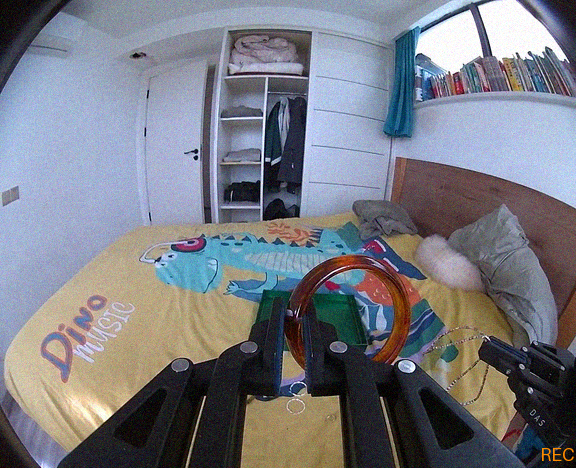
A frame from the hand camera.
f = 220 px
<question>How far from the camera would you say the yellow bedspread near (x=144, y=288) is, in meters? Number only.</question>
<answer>0.7</answer>
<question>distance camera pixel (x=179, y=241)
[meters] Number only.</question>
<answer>1.1</answer>
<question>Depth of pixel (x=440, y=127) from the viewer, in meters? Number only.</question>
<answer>1.0</answer>
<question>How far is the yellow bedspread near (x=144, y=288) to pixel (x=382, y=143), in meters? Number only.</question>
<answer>1.9</answer>
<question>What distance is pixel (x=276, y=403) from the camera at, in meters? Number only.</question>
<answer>0.4</answer>
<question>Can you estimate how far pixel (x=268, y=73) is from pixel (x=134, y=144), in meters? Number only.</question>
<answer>1.7</answer>
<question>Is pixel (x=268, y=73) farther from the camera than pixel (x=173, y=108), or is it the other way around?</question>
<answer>pixel (x=173, y=108)</answer>
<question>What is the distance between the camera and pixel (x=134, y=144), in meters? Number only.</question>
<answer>1.9</answer>
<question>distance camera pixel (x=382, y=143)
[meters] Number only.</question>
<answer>1.6</answer>
